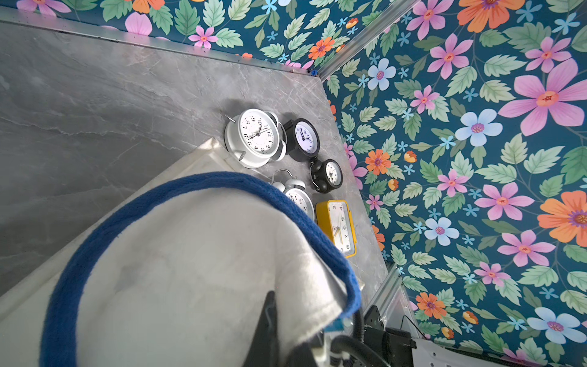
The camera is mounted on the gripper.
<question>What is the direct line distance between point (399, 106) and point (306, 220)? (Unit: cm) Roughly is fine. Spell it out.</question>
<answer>Sixty-seven centimetres</answer>
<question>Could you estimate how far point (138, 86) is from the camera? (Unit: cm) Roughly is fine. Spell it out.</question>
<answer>Thirty-five centimetres</answer>
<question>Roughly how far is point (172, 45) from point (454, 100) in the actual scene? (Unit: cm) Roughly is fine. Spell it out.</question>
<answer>Sixty-nine centimetres</answer>
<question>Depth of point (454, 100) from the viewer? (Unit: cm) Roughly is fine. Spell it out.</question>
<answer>Fifty-four centimetres</answer>
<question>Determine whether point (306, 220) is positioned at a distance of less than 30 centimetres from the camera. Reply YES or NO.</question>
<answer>YES</answer>
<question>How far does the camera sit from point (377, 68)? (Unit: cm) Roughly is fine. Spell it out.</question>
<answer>Sixty-five centimetres</answer>
